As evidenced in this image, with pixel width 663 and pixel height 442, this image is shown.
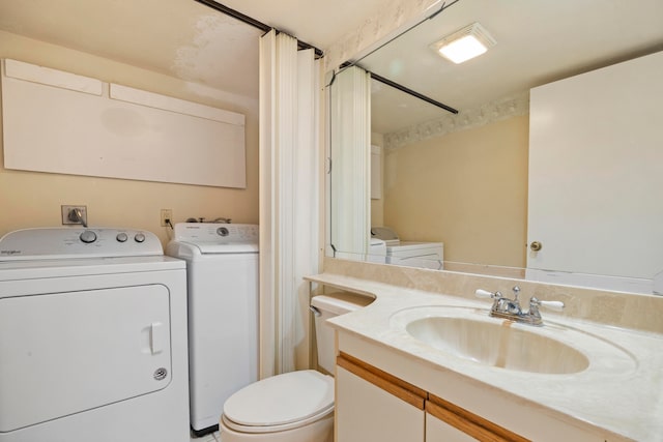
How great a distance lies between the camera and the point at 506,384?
21.8 inches

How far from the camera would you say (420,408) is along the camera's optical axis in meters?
0.70

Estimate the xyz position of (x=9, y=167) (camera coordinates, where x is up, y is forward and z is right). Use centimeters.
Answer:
(30, 162, -181)

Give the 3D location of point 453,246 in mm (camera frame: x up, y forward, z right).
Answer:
(-122, 1359, 575)

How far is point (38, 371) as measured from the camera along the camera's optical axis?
1.18m

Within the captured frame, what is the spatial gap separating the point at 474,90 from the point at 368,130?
587mm

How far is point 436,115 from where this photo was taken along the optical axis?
1532 millimetres

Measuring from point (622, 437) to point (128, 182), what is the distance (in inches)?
96.5

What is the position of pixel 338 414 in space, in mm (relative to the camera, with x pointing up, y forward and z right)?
(-623, 926, 22)

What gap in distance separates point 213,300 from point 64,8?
1.68 metres

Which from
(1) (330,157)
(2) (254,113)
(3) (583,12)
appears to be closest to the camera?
(3) (583,12)

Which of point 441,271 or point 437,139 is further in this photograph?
point 437,139

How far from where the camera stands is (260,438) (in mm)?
1021

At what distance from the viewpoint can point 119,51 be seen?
5.95 ft

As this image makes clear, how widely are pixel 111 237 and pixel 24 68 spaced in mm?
1070

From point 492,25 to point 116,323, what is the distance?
2.14 m

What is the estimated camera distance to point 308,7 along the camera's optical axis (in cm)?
141

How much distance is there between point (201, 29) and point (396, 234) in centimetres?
157

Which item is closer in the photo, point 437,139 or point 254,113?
point 437,139

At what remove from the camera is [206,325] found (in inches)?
62.9

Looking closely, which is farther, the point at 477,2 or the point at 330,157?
the point at 330,157

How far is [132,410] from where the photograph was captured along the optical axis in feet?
4.49

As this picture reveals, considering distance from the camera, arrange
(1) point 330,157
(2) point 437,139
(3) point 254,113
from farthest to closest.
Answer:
(3) point 254,113, (1) point 330,157, (2) point 437,139
